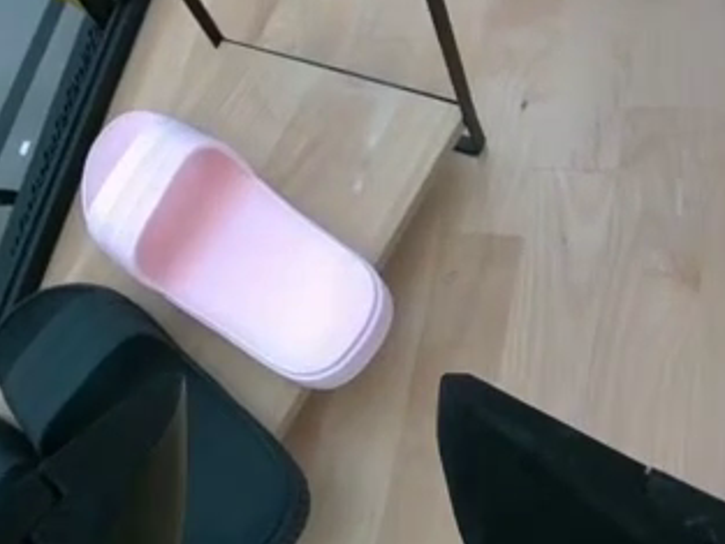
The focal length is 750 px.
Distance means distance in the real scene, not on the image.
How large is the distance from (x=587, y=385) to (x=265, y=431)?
175 millimetres

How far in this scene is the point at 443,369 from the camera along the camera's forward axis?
1.468 ft

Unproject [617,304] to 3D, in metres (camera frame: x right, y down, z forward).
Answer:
(0.136, 0.018, 0.436)

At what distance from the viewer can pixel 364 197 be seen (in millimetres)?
451

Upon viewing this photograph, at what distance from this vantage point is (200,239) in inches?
16.77

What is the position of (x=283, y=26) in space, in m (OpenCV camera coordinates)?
(-0.064, -0.195, 0.592)

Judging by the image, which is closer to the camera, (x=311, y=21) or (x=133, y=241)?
(x=133, y=241)

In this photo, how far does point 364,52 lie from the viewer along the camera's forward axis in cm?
55.8

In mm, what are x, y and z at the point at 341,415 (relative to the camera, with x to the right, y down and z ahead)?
(-14, 86, 453)

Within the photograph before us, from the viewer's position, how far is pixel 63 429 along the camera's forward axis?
0.37m

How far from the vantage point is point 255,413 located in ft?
1.32

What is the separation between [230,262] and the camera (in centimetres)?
42.1

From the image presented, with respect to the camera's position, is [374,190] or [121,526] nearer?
[121,526]

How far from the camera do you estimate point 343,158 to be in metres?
0.47

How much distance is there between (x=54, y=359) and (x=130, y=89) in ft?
0.99

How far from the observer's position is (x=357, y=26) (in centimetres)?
57.0

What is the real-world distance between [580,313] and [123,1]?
467 mm

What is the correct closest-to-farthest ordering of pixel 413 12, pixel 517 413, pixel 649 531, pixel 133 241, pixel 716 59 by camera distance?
pixel 649 531
pixel 517 413
pixel 133 241
pixel 716 59
pixel 413 12

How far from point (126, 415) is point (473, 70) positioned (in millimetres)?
476

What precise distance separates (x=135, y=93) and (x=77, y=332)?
286 mm

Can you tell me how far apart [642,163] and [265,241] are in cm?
22.6

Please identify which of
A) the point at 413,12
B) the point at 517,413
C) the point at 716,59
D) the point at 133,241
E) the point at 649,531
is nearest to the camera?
the point at 649,531

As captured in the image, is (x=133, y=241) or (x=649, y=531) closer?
(x=649, y=531)
